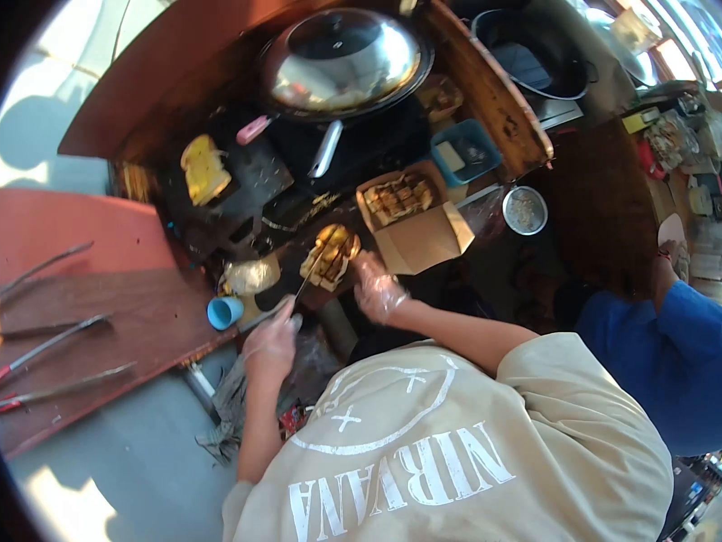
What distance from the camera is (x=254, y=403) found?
0.384 meters

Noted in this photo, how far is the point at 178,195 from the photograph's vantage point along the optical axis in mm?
552

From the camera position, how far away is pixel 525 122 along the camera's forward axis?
0.364 m

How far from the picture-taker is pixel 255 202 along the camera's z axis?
0.520 metres

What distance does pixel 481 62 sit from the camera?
1.190 ft

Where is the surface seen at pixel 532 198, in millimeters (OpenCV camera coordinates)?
(394, -173, 541)

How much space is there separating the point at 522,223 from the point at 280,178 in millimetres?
527

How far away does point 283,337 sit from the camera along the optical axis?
0.451 m

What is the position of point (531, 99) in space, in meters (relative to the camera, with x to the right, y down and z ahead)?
(0.448, -0.480, 0.547)

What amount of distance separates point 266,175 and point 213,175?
0.117 m

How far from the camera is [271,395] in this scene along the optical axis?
0.397 metres

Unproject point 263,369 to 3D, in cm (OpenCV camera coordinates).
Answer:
(-15.6, 15.2, 40.0)

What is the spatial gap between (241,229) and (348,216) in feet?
0.808

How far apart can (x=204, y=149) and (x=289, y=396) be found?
66.1 centimetres

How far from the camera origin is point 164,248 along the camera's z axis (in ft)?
1.836

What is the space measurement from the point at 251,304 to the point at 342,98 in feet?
1.780

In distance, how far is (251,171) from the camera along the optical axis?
1.700ft
